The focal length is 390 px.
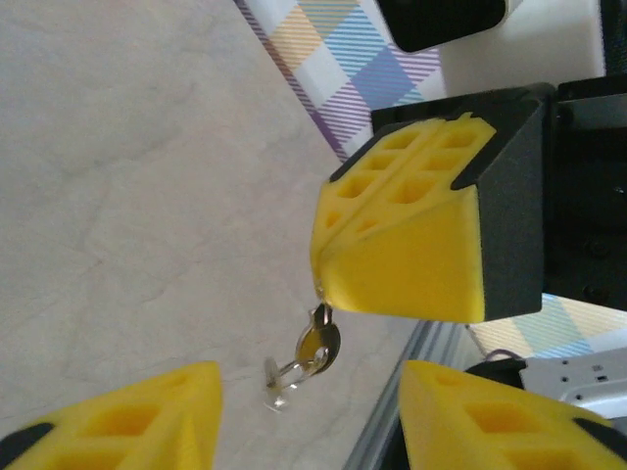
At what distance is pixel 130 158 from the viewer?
37.1cm

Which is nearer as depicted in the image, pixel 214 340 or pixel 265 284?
pixel 214 340

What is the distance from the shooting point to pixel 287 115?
639 mm

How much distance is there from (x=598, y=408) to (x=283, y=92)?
0.60m

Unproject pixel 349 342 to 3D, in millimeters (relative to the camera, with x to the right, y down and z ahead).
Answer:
(50, 129, 468)

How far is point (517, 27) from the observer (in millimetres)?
123

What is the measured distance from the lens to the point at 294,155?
592mm

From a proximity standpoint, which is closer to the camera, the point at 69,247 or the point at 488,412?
the point at 488,412

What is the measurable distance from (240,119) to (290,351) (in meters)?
0.32

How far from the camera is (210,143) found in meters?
0.46

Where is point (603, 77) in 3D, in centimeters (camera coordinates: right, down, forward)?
(8.6, -4.6, 11.1)

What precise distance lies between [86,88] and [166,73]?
11.8cm

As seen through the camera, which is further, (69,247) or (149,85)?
(149,85)

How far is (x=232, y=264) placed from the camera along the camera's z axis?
1.303 feet

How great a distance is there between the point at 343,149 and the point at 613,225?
677 mm

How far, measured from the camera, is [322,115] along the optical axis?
764mm

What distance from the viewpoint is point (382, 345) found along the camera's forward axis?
0.51 meters

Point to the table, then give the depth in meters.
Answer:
(118, 176), 0.351 meters
